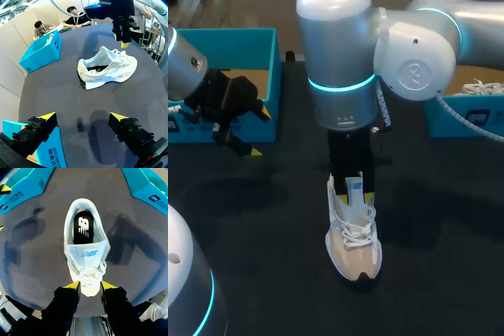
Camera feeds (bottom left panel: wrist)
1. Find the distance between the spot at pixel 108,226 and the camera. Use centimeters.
24.0 centimeters.
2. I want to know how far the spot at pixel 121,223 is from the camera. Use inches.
9.4 inches.
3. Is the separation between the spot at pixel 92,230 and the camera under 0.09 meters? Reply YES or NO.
NO.
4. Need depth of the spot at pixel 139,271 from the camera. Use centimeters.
26.8 centimeters.
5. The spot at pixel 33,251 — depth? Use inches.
9.7 inches.
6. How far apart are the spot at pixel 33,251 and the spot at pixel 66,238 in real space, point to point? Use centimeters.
18.7 centimeters.
